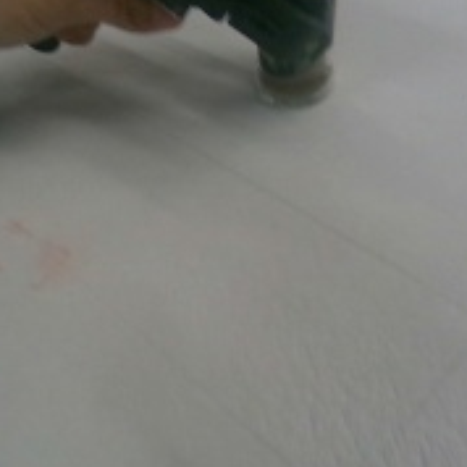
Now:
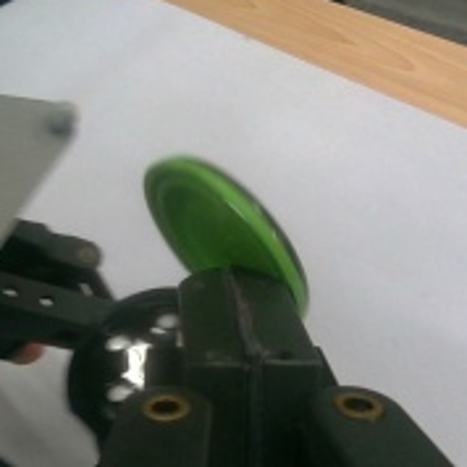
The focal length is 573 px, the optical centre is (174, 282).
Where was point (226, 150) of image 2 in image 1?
out of view
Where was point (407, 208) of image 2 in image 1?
out of view
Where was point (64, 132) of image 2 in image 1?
out of view
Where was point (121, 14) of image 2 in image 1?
out of view
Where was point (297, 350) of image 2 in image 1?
out of view
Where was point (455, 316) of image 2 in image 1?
out of view
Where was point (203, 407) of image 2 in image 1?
on the gripper
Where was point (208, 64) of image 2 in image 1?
out of view
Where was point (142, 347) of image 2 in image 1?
out of view
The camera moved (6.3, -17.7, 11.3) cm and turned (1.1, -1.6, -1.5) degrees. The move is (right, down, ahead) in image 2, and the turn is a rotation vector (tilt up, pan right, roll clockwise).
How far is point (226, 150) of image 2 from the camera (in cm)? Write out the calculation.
In image 1: out of view, so can't triangulate
Depth ≈ 31.0 cm
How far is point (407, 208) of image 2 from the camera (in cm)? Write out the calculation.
In image 1: out of view, so can't triangulate
Depth ≈ 26.8 cm
